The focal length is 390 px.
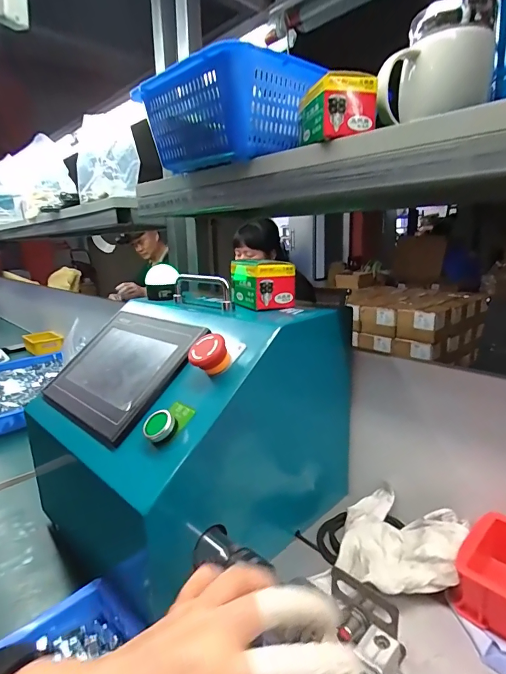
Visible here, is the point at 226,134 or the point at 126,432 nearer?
the point at 126,432

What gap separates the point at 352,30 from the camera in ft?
3.010

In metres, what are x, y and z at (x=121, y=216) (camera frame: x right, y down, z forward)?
(-0.252, -0.231, 0.753)

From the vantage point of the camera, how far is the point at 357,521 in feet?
1.463

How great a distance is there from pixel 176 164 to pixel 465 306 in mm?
2168

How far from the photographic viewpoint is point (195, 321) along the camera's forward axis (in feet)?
1.509

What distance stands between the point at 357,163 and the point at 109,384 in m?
0.337

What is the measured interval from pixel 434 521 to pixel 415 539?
29 millimetres

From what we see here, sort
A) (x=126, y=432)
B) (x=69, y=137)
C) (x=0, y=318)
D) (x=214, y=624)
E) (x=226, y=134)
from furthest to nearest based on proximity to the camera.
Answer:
(x=0, y=318) → (x=69, y=137) → (x=226, y=134) → (x=126, y=432) → (x=214, y=624)

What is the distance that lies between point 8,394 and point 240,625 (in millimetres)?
938

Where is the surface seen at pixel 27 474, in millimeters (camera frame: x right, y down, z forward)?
(-373, 227, 652)

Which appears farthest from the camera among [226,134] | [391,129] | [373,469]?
[373,469]

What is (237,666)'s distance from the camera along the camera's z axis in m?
0.193

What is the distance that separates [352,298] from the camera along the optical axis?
234.9 cm

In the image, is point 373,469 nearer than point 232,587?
No

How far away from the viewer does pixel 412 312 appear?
2.006 m

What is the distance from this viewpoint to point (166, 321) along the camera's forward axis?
483 mm

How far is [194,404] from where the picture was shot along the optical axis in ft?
1.204

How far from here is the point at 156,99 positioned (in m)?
0.476

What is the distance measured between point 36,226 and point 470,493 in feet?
3.830

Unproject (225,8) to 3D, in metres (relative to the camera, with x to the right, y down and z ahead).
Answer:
(-0.054, -0.643, 0.770)

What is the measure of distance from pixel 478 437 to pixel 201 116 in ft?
1.496
